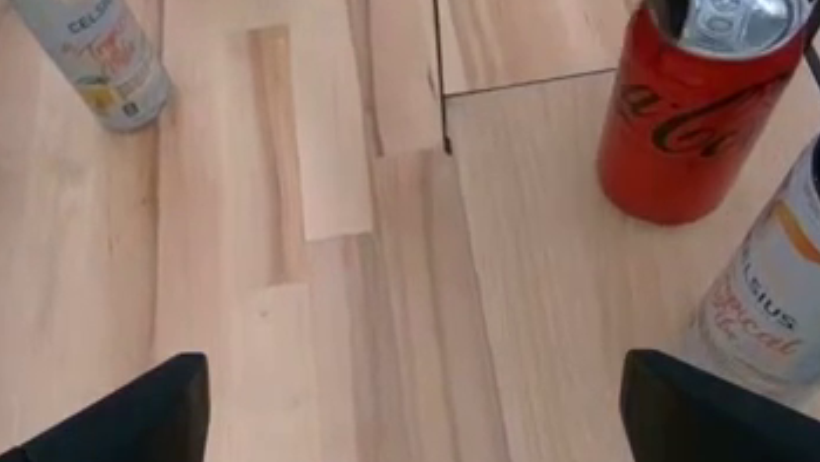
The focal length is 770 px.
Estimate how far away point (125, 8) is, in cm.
45.3
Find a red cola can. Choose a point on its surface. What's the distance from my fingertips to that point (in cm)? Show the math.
Where the fingertips would meet: pixel (427, 376), depth ~ 10.9 cm
Red cola can: pixel (699, 83), depth ~ 28.7 cm
Ahead = object depth - fingertip depth = 28.7 - 10.9 = 17.8 cm
Right of the fingertips ~ 12.0 cm
Down from the fingertips ~ -8.0 cm
Total distance = sqrt(ahead**2 + right**2 + down**2) = sqrt(17.8**2 + 12.0**2 + (-8.0)**2) = 22.9 cm
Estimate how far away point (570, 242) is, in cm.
38.8
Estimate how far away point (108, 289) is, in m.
0.465
